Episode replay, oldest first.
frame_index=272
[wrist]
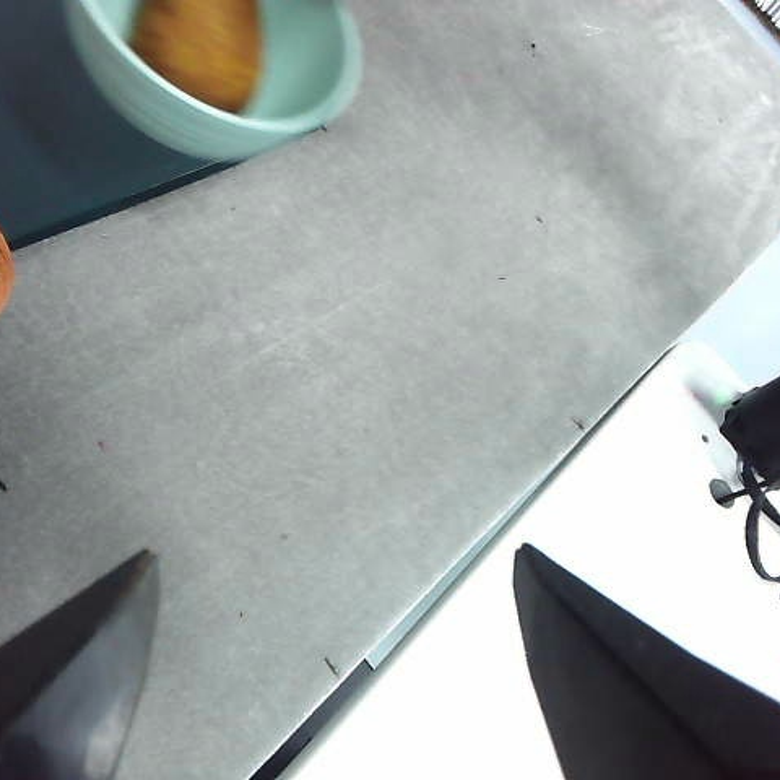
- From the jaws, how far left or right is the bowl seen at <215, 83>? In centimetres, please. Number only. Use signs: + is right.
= -6.7
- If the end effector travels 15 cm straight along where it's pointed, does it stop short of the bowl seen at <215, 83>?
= yes
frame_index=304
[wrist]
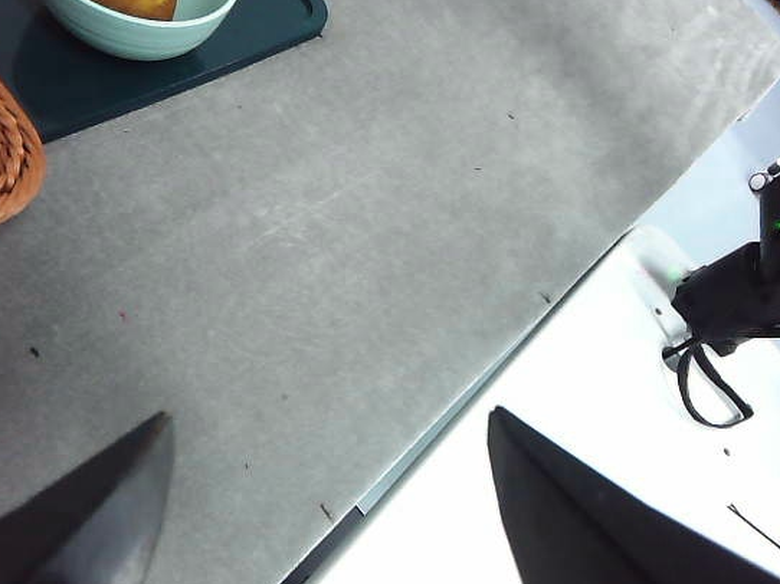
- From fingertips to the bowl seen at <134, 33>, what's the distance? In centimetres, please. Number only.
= 29.6
